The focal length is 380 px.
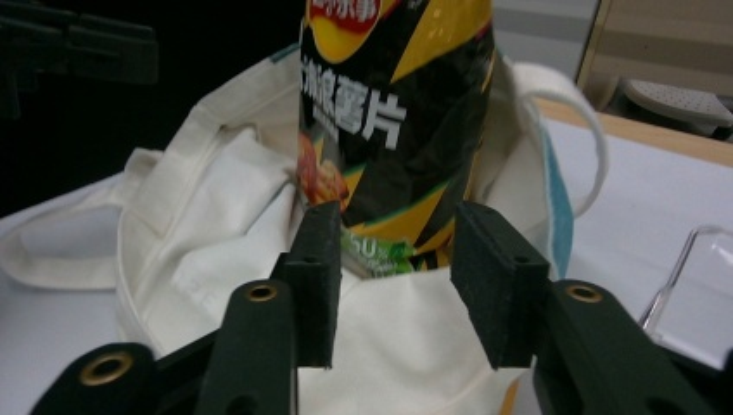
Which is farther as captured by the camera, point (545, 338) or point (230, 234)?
point (230, 234)

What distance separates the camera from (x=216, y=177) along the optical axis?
0.264 metres

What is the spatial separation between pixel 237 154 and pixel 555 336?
0.862ft

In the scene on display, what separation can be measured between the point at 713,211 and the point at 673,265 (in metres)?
0.081

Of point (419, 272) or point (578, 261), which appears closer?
point (419, 272)

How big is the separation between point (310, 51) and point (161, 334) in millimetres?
183

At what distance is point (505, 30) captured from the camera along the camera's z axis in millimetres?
1375

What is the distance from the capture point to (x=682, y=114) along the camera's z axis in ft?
4.845

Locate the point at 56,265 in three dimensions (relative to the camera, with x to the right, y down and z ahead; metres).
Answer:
(-0.225, 0.042, 0.270)

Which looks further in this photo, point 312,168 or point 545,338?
point 312,168

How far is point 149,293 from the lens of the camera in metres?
0.238

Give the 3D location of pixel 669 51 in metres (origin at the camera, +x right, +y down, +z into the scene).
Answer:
(0.914, -0.470, 1.121)

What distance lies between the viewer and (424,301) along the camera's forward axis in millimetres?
204

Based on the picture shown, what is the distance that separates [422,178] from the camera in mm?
194

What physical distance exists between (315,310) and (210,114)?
0.293 m

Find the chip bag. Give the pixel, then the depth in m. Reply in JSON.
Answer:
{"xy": [389, 104], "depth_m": 0.182}

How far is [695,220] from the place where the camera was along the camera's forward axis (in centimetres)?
27.8

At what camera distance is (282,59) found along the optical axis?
295 mm
